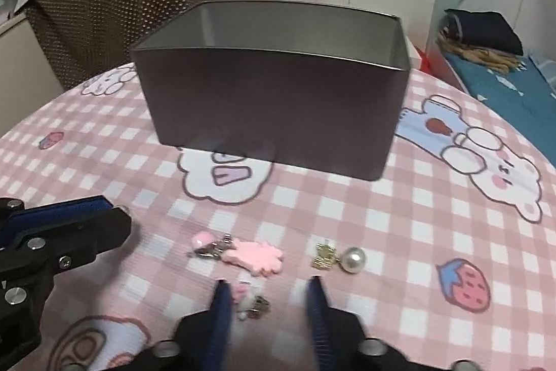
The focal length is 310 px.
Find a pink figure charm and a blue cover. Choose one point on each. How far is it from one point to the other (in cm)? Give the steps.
Pink figure charm: at (262, 259), depth ≈ 13.5 cm
Blue cover: at (515, 99), depth ≈ 75.8 cm
Gap across the image ≈ 94.5 cm
Depth gap = 75.8 − 13.5 = 62.3 cm
Straight-line distance = √(gap across the image² + depth gap²) = √(94.5² + 62.3²) = 113.2 cm
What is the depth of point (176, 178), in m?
0.175
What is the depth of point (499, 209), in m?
0.151
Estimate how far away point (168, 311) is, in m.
0.127
